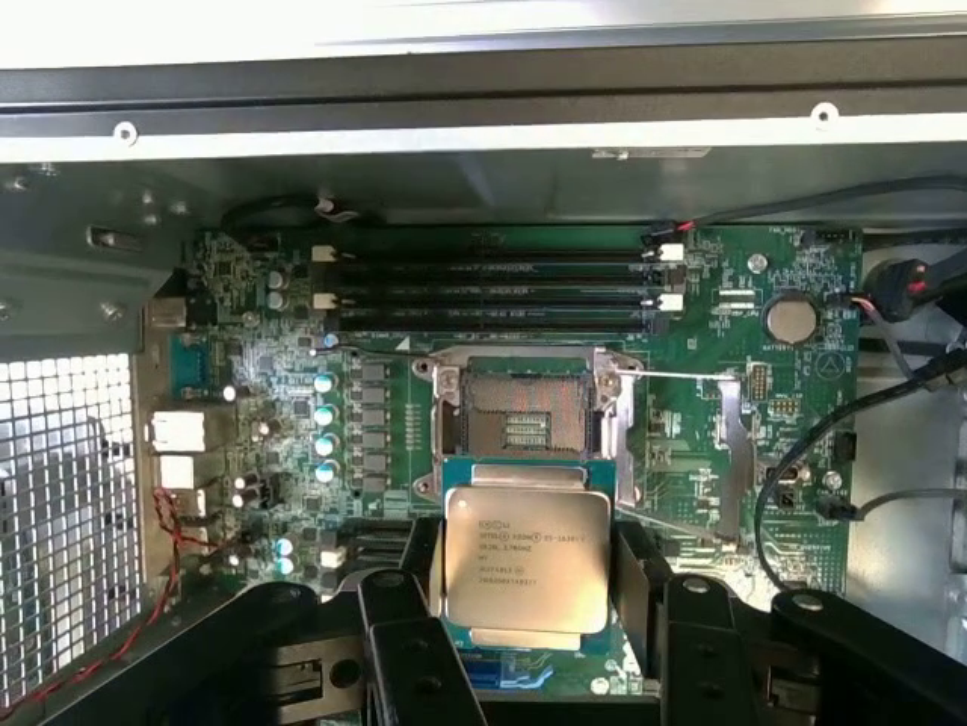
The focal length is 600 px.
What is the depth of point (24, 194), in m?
0.162
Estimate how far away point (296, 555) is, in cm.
28.9
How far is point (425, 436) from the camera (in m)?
0.279
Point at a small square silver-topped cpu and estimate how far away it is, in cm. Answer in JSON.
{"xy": [525, 551], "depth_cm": 14.2}
